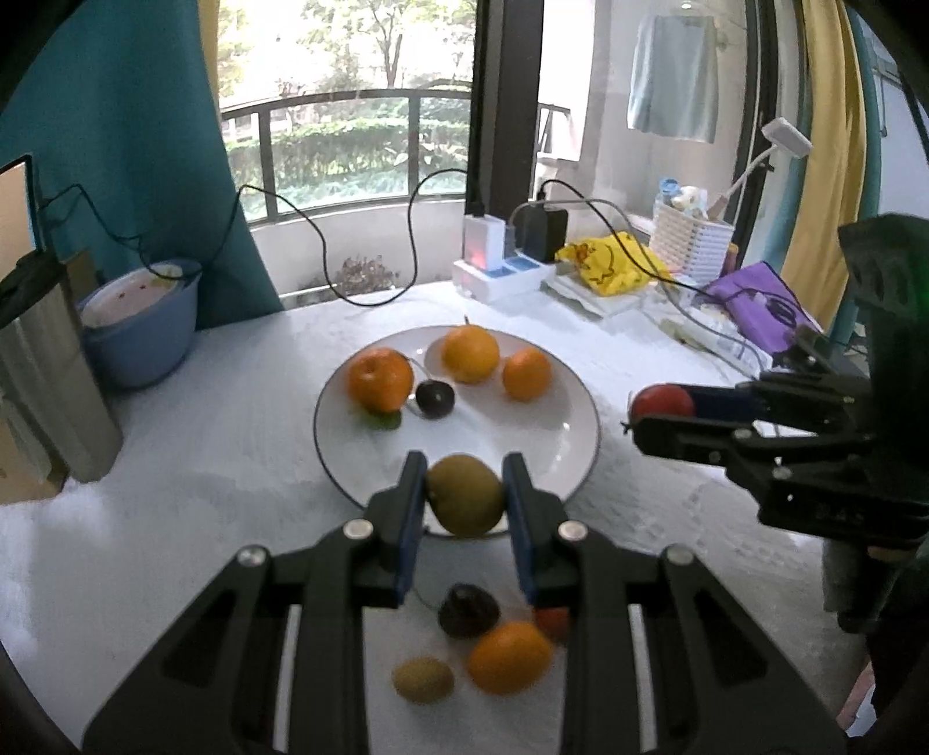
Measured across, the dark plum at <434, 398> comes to 26 millimeters.
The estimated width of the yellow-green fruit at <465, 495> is 23 millimeters.
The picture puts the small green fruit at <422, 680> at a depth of 103 millimeters.
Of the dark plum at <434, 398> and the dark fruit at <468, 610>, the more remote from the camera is the dark plum.
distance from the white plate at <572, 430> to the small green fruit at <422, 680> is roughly 168 millimeters
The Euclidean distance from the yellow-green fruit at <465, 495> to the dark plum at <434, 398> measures 125 millimeters.
